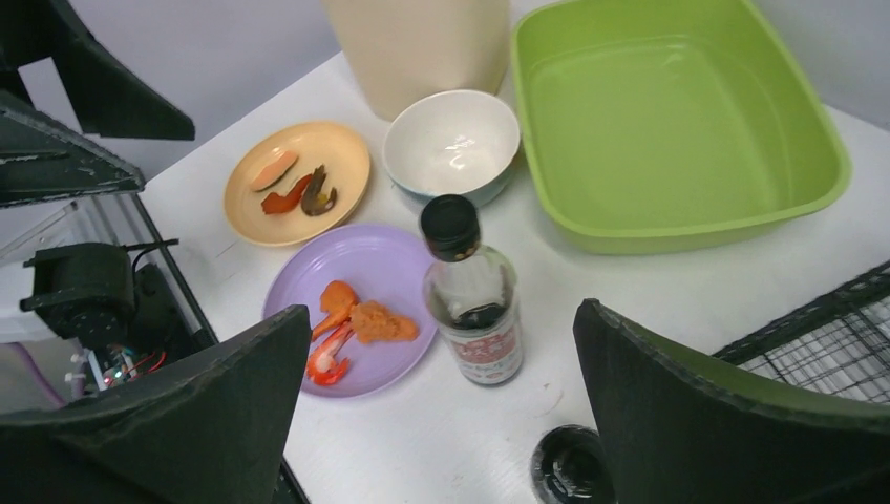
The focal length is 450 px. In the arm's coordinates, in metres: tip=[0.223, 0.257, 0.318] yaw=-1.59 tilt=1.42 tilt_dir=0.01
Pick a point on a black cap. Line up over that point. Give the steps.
Black cap: at (449, 219)
Going straight down, the gripper lands at: (509, 445)
Error right in the image ≈ -0.006 m
Error up in the image ≈ 0.073 m
Image right, in the arm's axes = (cos(yaw), sin(yaw)) = (cos(-1.59), sin(-1.59)) = (-0.019, -1.000)
Image up, in the arm's axes = (-sin(yaw), cos(yaw)) = (1.000, -0.019)
Move = error right × image right + error up × image up = -0.006 × (-0.019, -1.000) + 0.073 × (1.000, -0.019) = (0.073, 0.005) m
New position = tip + move = (0.223, 0.257) + (0.073, 0.005) = (0.296, 0.262) m
Distance to move = √(0.073² + 0.005²) = 0.073 m
Lined up before the move (within 0.02 m)? 0.073 ≥ 0.02, so no
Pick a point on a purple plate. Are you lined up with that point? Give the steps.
Purple plate: at (372, 256)
Going straight down, the gripper lands at: (509, 445)
Error right in the image ≈ -0.140 m
Error up in the image ≈ 0.203 m
Image right, in the arm's axes = (cos(yaw), sin(yaw)) = (cos(-1.59), sin(-1.59)) = (-0.019, -1.000)
Image up, in the arm's axes = (-sin(yaw), cos(yaw)) = (1.000, -0.019)
Move = error right × image right + error up × image up = -0.140 × (-0.019, -1.000) + 0.203 × (1.000, -0.019) = (0.206, 0.136) m
New position = tip + move = (0.223, 0.257) + (0.206, 0.136) = (0.429, 0.393) m
Distance to move = √(0.206² + 0.136²) = 0.247 m
Lined up (within 0.02 m)? 0.247 ≥ 0.02, so no
